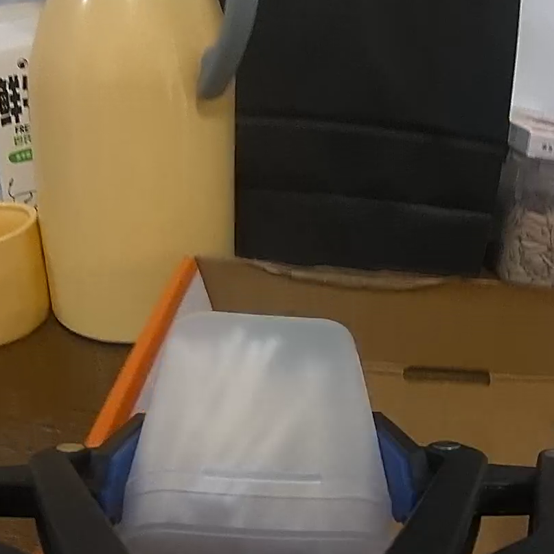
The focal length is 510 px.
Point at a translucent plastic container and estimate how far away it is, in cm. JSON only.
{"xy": [257, 462], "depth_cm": 10.7}
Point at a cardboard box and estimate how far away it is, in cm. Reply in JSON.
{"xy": [501, 369], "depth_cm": 31.0}
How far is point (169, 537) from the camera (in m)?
0.093
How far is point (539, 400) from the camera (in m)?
0.291
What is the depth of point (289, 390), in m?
0.126
